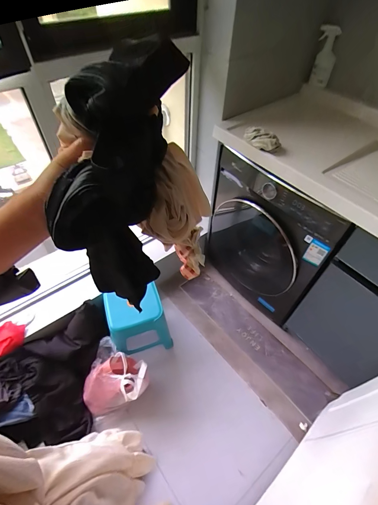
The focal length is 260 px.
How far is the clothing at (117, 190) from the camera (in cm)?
26.9
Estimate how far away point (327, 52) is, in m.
1.093
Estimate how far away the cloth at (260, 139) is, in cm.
90.3
